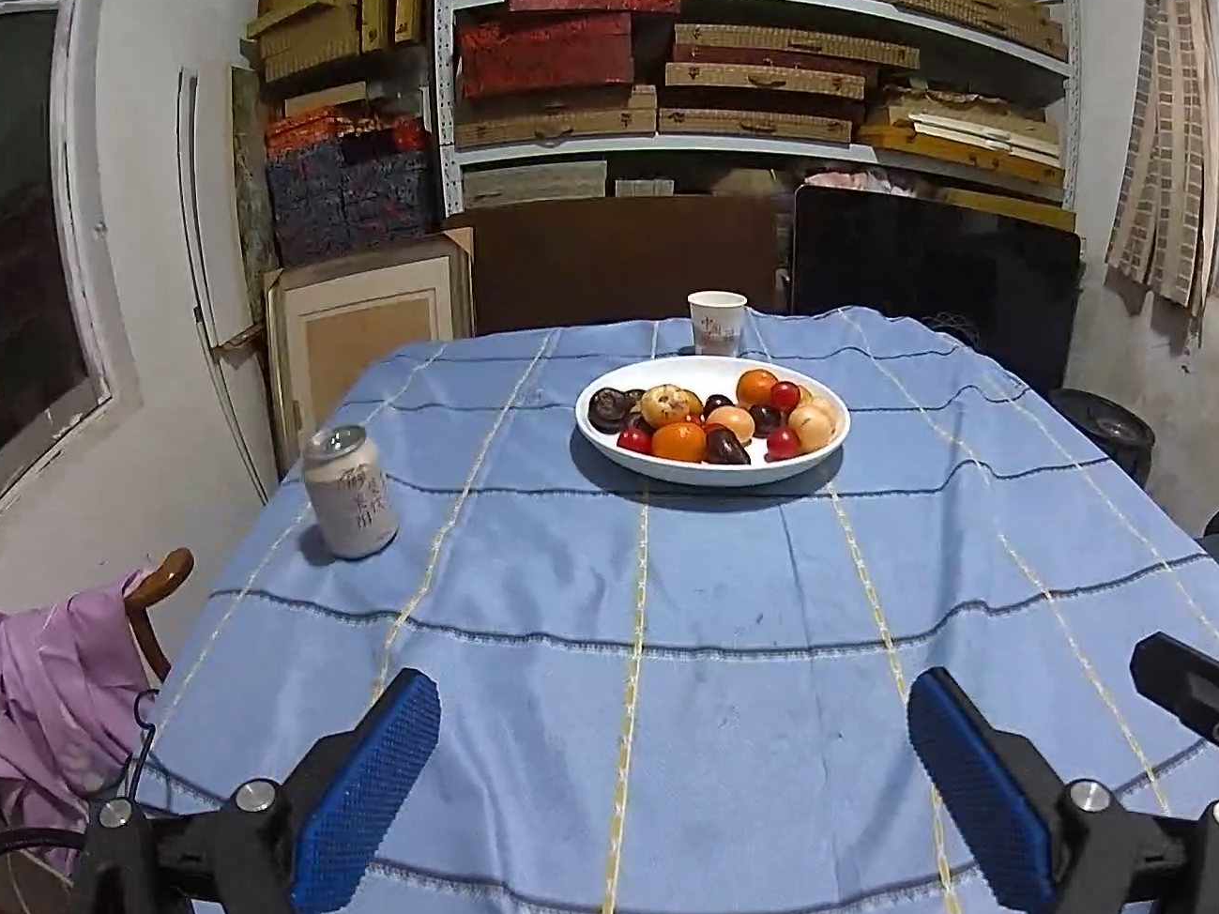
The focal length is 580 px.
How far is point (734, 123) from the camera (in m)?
1.26
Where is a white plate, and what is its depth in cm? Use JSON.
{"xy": [698, 373], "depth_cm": 62.6}
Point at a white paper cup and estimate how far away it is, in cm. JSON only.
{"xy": [714, 310], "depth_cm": 66.3}
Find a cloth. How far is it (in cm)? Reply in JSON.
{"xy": [667, 839], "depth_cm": 23.8}
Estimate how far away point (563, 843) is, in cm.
23.4
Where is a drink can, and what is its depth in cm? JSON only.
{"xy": [343, 479], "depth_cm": 36.6}
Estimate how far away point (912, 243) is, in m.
1.36
